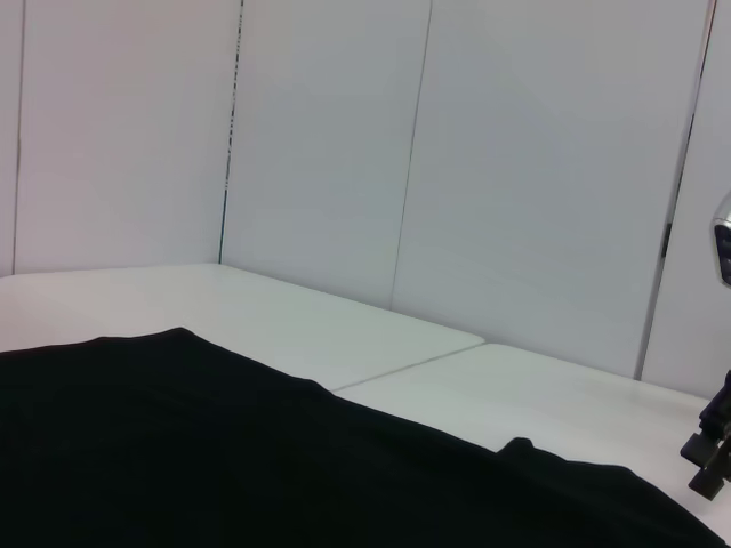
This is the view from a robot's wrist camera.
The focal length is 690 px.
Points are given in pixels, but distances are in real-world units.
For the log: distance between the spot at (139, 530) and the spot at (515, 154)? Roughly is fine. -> 0.74m
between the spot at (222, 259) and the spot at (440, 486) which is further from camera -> the spot at (222, 259)
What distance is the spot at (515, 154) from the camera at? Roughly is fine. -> 0.98m
